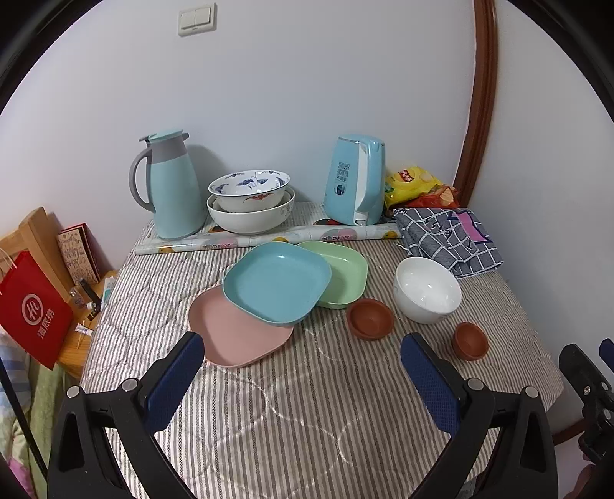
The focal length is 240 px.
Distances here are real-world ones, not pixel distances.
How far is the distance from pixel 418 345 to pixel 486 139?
79.1 centimetres

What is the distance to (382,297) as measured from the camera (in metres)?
0.387

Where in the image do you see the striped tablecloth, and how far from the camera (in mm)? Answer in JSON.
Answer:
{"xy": [307, 414], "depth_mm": 245}

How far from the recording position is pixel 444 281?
0.358 meters

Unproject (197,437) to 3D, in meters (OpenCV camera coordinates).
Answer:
(-0.128, 0.205, 0.208)

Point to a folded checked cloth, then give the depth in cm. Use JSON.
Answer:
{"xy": [449, 238], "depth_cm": 46.4}

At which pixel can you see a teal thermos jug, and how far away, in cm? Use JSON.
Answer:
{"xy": [174, 188], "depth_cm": 41.9}

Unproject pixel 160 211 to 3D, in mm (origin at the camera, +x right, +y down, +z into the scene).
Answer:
(-307, -120, 434)

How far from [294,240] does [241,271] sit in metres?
0.149

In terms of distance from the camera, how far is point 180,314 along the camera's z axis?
345mm

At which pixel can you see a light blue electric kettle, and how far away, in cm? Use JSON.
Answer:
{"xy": [354, 179], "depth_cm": 46.6}

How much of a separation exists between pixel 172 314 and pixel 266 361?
0.178 m

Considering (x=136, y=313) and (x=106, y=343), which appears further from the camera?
(x=136, y=313)

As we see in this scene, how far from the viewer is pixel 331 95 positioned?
458mm

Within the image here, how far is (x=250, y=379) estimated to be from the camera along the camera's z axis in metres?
0.277

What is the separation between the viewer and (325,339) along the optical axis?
0.327 m

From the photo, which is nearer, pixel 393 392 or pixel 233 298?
pixel 393 392

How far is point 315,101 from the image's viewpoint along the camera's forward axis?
0.467 meters

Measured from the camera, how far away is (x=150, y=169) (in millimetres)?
380

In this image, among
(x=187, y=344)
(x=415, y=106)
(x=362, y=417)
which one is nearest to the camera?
(x=187, y=344)

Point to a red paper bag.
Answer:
(32, 311)

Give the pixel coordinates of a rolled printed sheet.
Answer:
[265,239]

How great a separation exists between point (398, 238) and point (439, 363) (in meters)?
0.475
